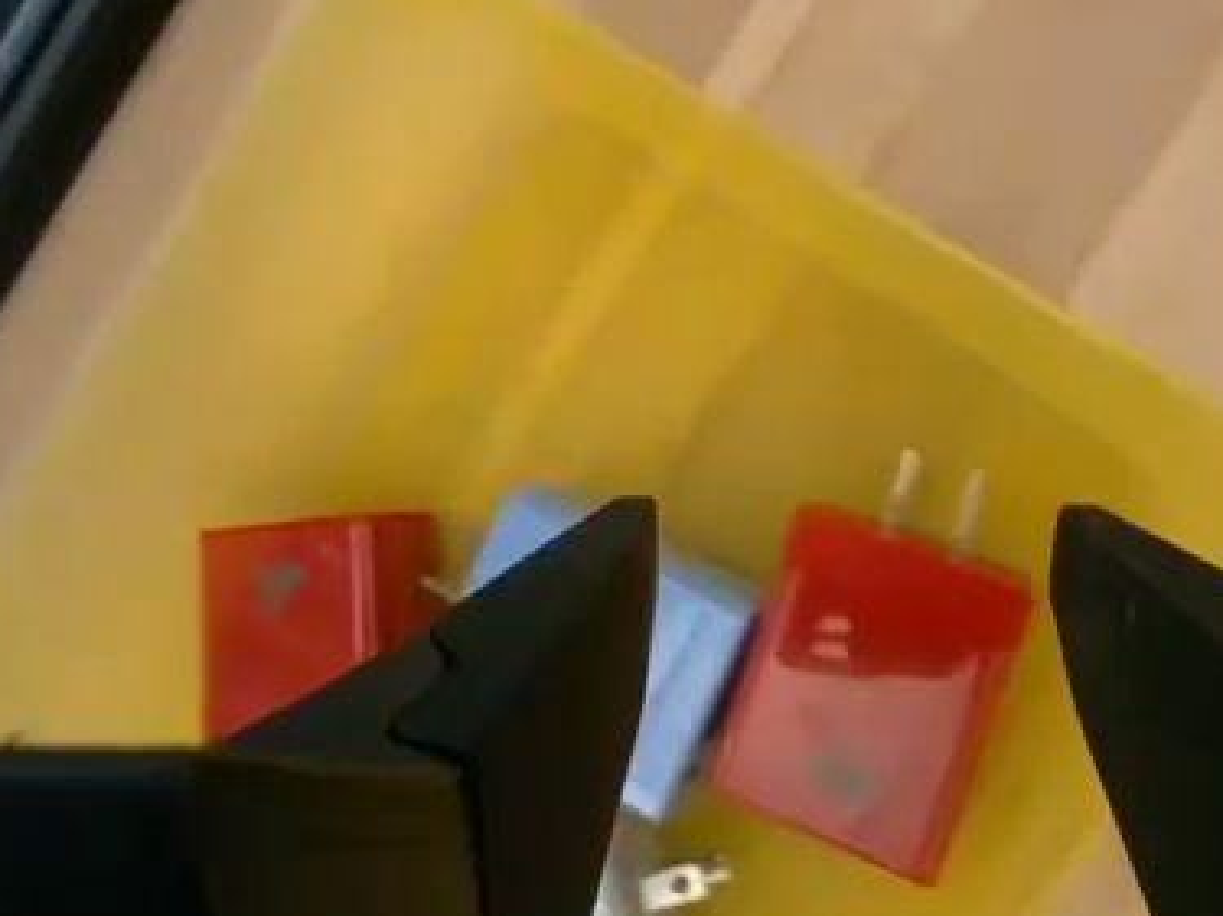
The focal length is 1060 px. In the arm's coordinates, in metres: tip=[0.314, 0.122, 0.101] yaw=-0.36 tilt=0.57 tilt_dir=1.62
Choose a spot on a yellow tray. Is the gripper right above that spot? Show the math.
Yellow tray: pixel (1009, 386)
Where the gripper would land: (928, 545)
Offset right in the picture ~ 0.015 m
Offset up in the picture ~ 0.031 m
Picture right, in the arm's axes = (cos(yaw), sin(yaw)) = (cos(-0.36), sin(-0.36)) = (0.936, -0.352)
Picture up, in the arm's axes = (-sin(yaw), cos(yaw)) = (0.352, 0.936)
Move = offset right * picture right + offset up * picture up = 0.015 * (0.936, -0.352) + 0.031 * (0.352, 0.936) = (0.025, 0.024) m
Target = tip + move = (0.314, 0.122) + (0.025, 0.024) = (0.339, 0.146) m
Distance to move = sqrt(0.025**2 + 0.024**2) = 0.035 m
Lined up (within 0.02 m)? 0.035 >= 0.02, so no
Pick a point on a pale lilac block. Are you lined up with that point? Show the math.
Pale lilac block: pixel (676, 679)
Where the gripper would land: (928, 545)
Offset right in the picture ~ -0.047 m
Offset up in the picture ~ -0.024 m
Picture right, in the arm's axes = (cos(yaw), sin(yaw)) = (cos(-0.36), sin(-0.36)) = (0.936, -0.352)
Picture up, in the arm's axes = (-sin(yaw), cos(yaw)) = (0.352, 0.936)
Move = offset right * picture right + offset up * picture up = -0.047 * (0.936, -0.352) + (-0.024) * (0.352, 0.936) = (-0.052, -0.006) m
Target = tip + move = (0.314, 0.122) + (-0.052, -0.006) = (0.262, 0.116) m
Distance to move = sqrt((-0.052)**2 + (-0.006)**2) = 0.052 m
Lined up (within 0.02 m)? 0.052 >= 0.02, so no
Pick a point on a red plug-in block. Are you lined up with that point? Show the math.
Red plug-in block: pixel (865, 689)
Where the gripper would land: (928, 545)
Offset right in the picture ~ -0.012 m
Offset up in the picture ~ -0.025 m
Picture right, in the arm's axes = (cos(yaw), sin(yaw)) = (cos(-0.36), sin(-0.36)) = (0.936, -0.352)
Picture up, in the arm's axes = (-sin(yaw), cos(yaw)) = (0.352, 0.936)
Move = offset right * picture right + offset up * picture up = -0.012 * (0.936, -0.352) + (-0.025) * (0.352, 0.936) = (-0.020, -0.019) m
Target = tip + move = (0.314, 0.122) + (-0.020, -0.019) = (0.294, 0.103) m
Distance to move = sqrt((-0.020)**2 + (-0.019)**2) = 0.028 m
Lined up (within 0.02 m)? 0.028 >= 0.02, so no
